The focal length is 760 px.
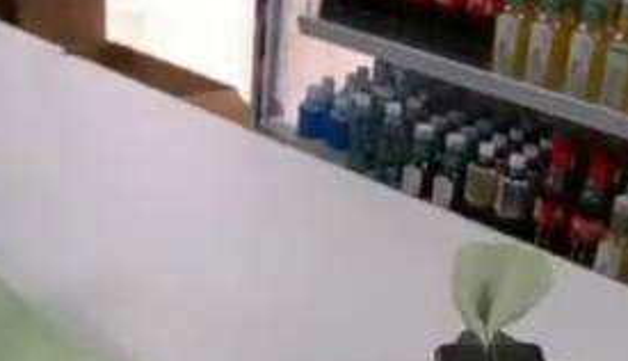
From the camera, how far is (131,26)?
3.045 meters

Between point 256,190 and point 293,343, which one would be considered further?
point 256,190

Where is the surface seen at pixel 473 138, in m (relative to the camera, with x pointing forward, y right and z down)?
(1.480, 0.318, -0.084)

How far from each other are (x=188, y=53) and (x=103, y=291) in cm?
242.6

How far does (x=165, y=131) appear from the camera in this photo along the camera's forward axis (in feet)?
2.496

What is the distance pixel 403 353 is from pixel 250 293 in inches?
4.42

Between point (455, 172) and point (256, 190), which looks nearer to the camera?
point (256, 190)

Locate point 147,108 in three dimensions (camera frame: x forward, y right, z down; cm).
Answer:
(81.5, -16.2, -7.2)

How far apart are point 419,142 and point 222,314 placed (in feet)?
3.428

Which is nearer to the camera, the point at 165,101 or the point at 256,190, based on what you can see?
the point at 256,190

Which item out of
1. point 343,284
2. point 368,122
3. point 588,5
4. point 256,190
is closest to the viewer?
point 343,284

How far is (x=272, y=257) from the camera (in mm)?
558

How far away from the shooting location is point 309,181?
676 millimetres

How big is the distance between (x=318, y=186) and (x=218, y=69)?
2.169 m

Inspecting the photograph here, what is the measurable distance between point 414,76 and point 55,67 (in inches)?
37.96

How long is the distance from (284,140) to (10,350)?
1400mm

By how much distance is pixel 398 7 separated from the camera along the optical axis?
146.7cm

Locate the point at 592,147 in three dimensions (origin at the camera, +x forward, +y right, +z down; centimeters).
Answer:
(136.3, 52.4, -6.3)

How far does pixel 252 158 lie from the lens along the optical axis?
0.715m

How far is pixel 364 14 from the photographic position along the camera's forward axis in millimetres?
1538

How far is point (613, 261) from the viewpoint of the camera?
1.259 m

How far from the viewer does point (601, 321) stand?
0.496m

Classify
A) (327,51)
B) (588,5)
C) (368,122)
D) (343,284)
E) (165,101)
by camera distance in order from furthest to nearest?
(327,51) > (368,122) > (588,5) > (165,101) > (343,284)
